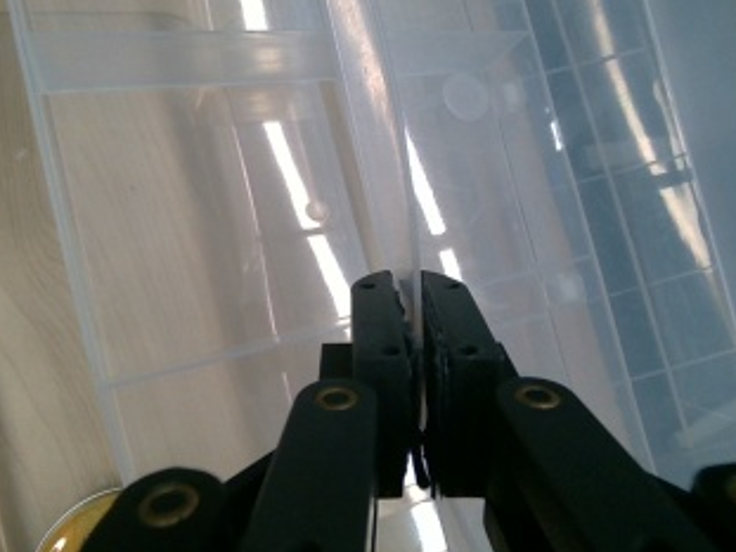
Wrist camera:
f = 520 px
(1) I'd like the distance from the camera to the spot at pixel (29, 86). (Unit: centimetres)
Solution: 24.9 cm
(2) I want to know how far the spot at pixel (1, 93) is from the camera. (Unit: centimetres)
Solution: 24.4 cm
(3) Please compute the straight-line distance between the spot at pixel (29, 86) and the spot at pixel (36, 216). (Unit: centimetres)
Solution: 6.6 cm
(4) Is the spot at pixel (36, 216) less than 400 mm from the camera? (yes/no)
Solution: yes
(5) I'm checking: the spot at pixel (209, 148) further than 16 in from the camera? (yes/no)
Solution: no
